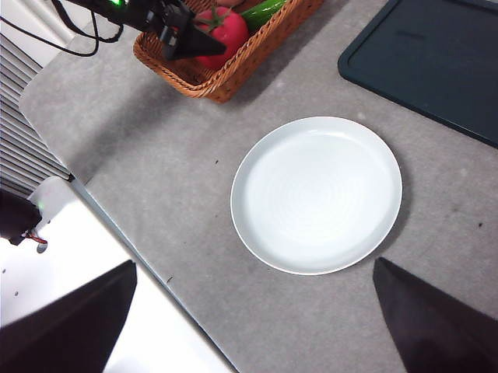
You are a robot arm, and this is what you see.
Which direction along each gripper axis, and how far, to get the fingertips on the tomato located at (x=225, y=31)?
Move the gripper 3.9 cm left, 9.4 cm up and 39.9 cm forward.
